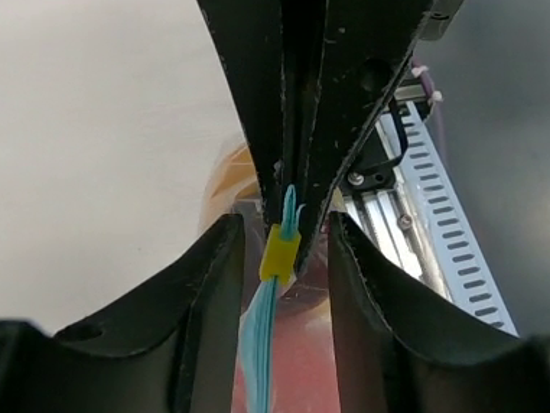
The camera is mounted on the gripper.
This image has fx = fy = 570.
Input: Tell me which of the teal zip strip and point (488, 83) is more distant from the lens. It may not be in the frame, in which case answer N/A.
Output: point (488, 83)
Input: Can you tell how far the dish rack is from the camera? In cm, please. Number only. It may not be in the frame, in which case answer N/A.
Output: N/A
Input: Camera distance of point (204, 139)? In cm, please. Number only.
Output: 47.8
